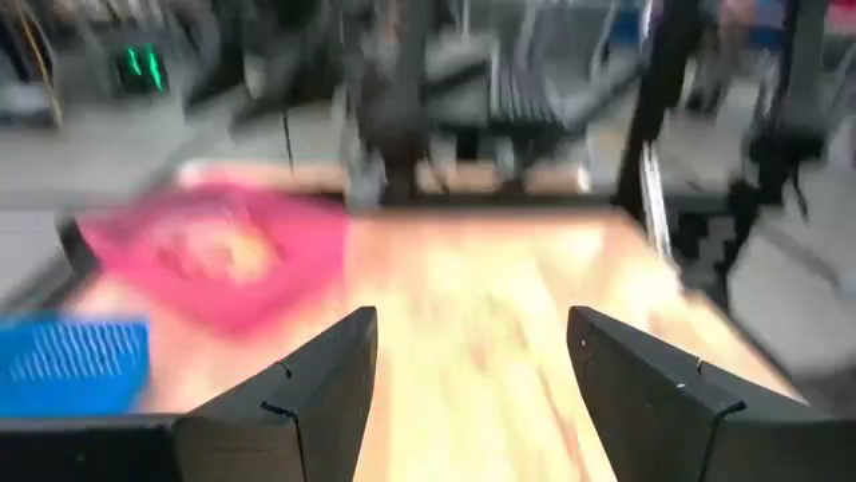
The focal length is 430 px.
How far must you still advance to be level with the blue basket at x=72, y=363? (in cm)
Something like 21.6cm.
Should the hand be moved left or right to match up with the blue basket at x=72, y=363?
Left!
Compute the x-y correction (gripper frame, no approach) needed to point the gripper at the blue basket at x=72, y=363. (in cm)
It's 32.2cm to the left and 16.8cm down in the gripper's frame.
